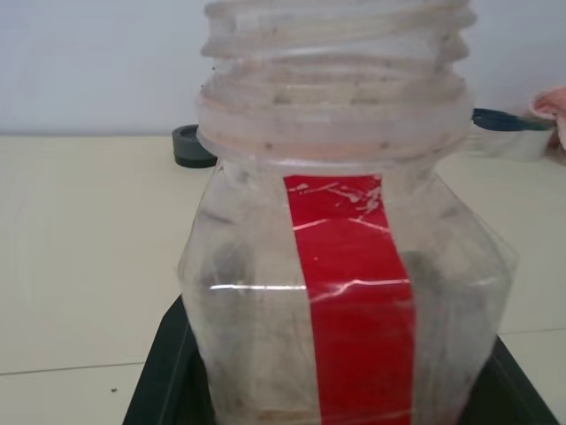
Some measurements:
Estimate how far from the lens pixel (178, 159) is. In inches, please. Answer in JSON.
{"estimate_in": 16.8}
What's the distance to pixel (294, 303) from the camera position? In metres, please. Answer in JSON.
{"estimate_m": 0.072}
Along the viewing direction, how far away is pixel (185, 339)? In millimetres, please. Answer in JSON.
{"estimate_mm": 67}
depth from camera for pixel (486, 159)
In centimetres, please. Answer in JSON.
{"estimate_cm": 49.7}
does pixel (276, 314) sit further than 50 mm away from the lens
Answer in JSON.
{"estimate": true}
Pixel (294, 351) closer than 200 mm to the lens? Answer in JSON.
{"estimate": true}
